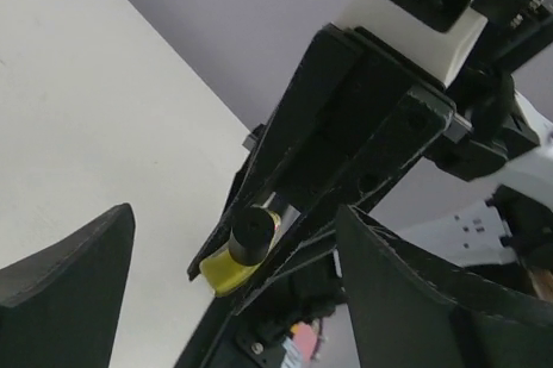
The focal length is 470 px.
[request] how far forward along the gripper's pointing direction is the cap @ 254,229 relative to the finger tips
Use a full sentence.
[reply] Looking down the gripper's axis, the fingertips are behind the cap @ 254,229 by 17 mm.
